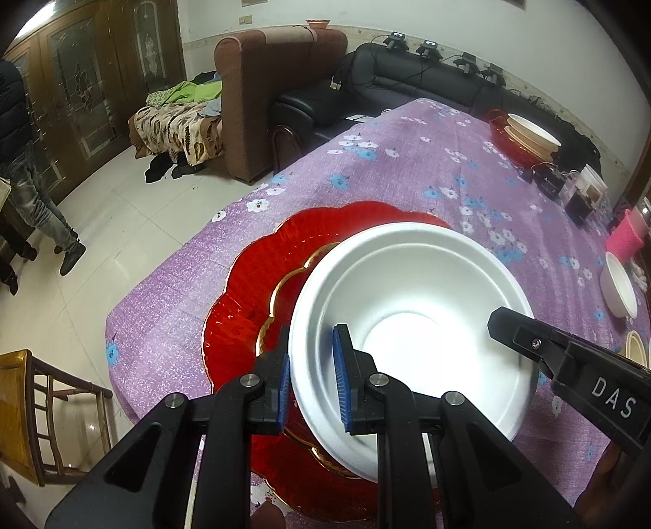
- Measure the point at (253, 155) to the point at (189, 178), straight line. (Unit: meters) Roughly is fine. Reply in plain English.
- I'd say 0.6m.
- Measure the point at (423, 361) to the point at (307, 132), straight line. (Unit: meters) Roughly is fine. Reply in plain English.
- I'd say 1.2m.
- Measure the point at (208, 79) to the point at (265, 135), straight line. (Unit: meters) Roughly is fine. Reply in plain English.
- I'd say 1.3m.
- Camera distance of the point at (253, 155)? (Unit: meters) Roughly is fine. Reply in plain English.
- Roughly 1.3m from the viewpoint.
- Give me the range from the camera to the point at (265, 135). (Unit: meters) Roughly is fine. Reply in plain English.
- Around 1.3m.
- Say which is more distant from the camera: the point at (307, 132) or the point at (266, 262). Reply in plain English.
- Looks like the point at (307, 132).
- Is the separation between the point at (208, 79) and the camera under 0.87m? Answer yes or no.
- No.
